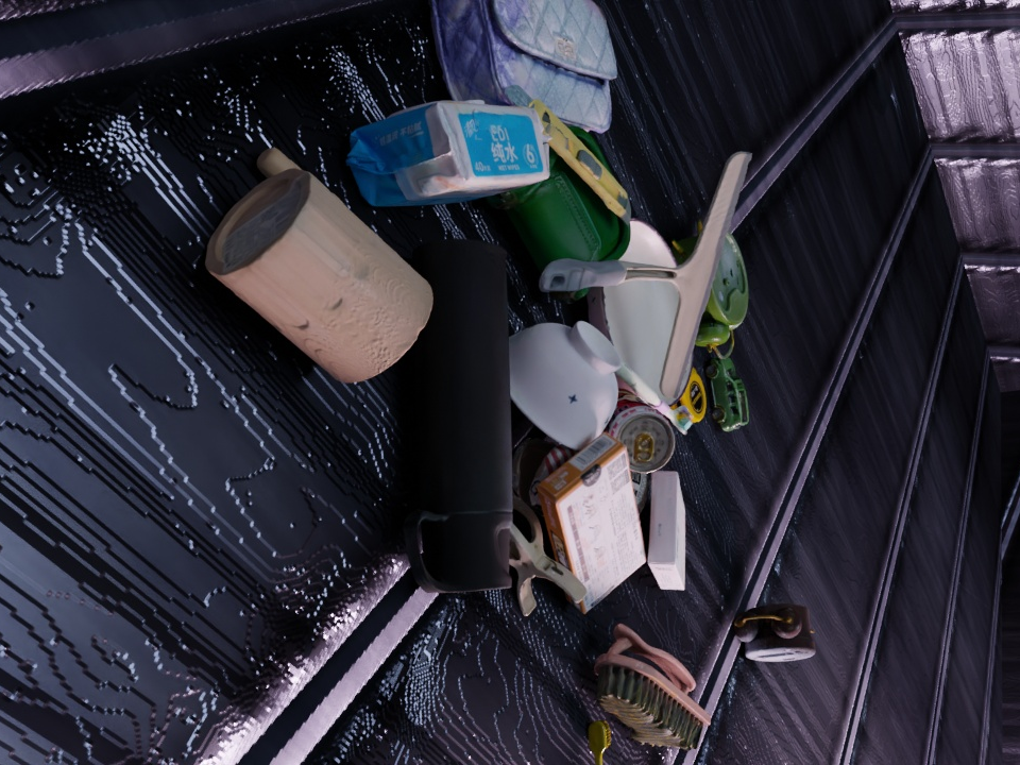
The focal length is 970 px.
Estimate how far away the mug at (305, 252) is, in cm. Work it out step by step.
Opposite edges: (236, 203), (408, 349)
True size across the line of sight ≈ 13.7 cm
Size in pixels = √((408 - 236)² + (349 - 203)²) = 226 px
Distance = focal length × true size / size in pixels = 970 × 13.7 / 226 = 58.8 cm
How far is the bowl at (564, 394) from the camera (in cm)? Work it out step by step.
Opposite edges: (578, 321), (577, 450)
True size across the line of sight ≈ 10.3 cm
Size in pixels = √((578 - 577)² + (450 - 321)²) = 129 px
Distance = focal length × true size / size in pixels = 970 × 10.3 / 129 = 77.4 cm
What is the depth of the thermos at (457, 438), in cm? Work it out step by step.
Opposite edges: (453, 240), (461, 592)
True size across the line of sight ≈ 24.5 cm
Size in pixels = √((461 - 453)² + (592 - 240)²) = 352 px
Distance = focal length × true size / size in pixels = 970 × 24.5 / 352 = 67.5 cm
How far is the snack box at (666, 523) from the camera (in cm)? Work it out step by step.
Opposite edges: (666, 471), (666, 590)
True size across the line of sight ≈ 11.3 cm
Size in pixels = 590 - 471 = 119 px
Distance = focal length × true size / size in pixels = 970 × 11.3 / 119 = 92.1 cm
